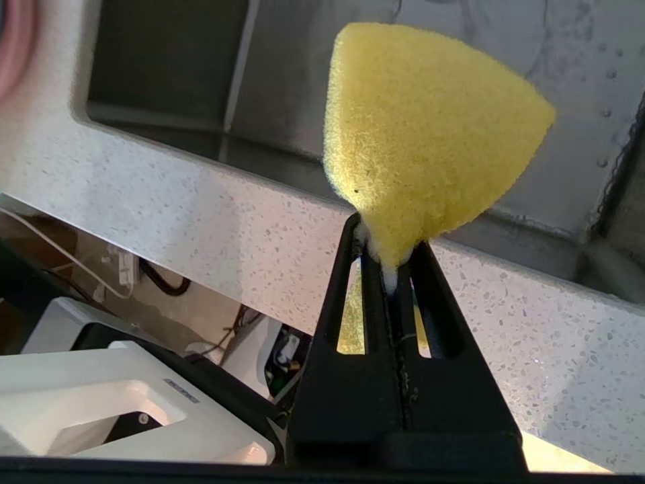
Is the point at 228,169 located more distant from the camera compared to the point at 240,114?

no

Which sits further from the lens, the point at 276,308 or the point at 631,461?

point at 276,308

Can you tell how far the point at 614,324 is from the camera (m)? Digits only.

0.249

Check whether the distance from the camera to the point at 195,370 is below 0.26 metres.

no

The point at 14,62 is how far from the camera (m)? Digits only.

0.422

